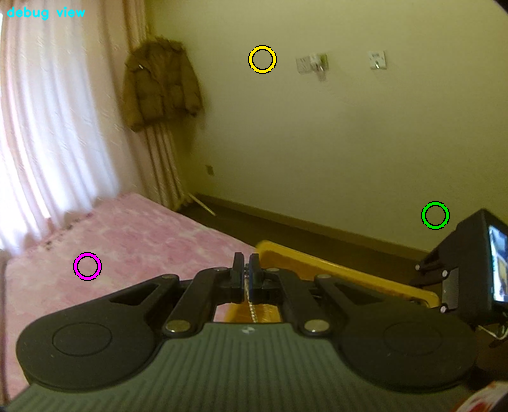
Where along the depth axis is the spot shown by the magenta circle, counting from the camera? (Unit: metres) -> about 0.64 m
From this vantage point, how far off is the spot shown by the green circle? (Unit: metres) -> about 0.94 m
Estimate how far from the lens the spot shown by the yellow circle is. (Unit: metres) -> about 1.21 m
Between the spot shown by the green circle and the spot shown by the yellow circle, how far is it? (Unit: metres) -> about 1.29 m
